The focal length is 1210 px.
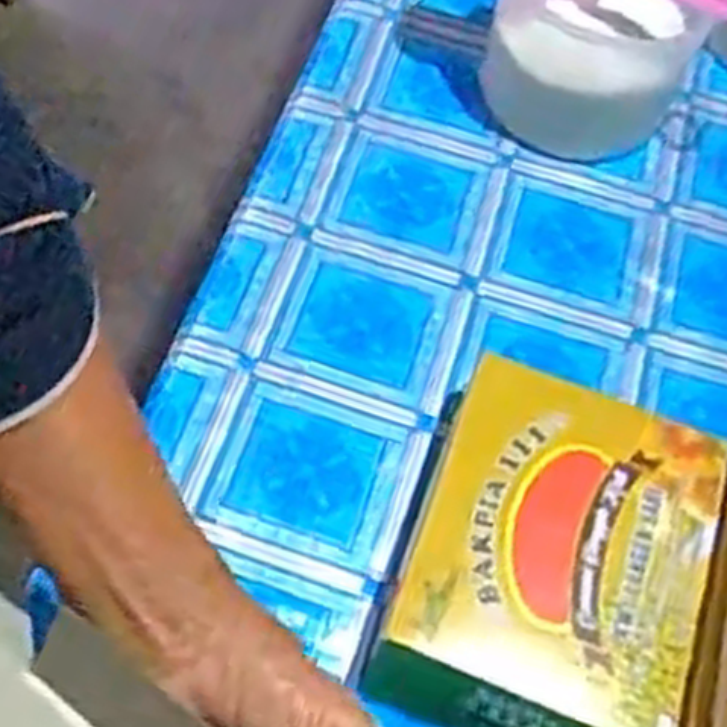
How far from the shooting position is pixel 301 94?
766 mm

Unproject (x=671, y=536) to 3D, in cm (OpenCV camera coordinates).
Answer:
(14.0, 7.7, 57.8)

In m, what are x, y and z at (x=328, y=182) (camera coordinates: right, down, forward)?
(-0.022, -0.111, 0.739)

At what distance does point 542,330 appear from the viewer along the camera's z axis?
2.280ft

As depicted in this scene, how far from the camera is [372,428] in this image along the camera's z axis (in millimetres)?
649

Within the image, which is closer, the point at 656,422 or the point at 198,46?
the point at 656,422

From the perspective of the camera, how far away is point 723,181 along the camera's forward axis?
2.511ft

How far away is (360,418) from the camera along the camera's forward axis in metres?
0.649

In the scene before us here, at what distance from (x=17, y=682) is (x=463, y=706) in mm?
197

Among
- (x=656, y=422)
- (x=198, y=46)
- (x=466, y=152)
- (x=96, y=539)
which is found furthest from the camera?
(x=198, y=46)

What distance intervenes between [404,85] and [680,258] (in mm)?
204

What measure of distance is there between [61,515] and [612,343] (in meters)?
0.381

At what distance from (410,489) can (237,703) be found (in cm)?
23.6

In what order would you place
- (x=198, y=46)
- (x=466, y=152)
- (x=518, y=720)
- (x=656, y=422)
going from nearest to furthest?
(x=518, y=720), (x=656, y=422), (x=466, y=152), (x=198, y=46)

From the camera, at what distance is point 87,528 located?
0.411m

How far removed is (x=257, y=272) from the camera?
0.689 meters

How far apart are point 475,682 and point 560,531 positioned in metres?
0.079

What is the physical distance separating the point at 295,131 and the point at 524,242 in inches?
6.23

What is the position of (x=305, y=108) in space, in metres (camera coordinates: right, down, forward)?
(-0.037, -0.162, 0.757)

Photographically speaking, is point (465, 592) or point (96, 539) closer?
point (96, 539)

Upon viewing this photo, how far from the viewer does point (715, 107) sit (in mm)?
782

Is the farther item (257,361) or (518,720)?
(257,361)

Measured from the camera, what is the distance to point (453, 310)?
0.689 m
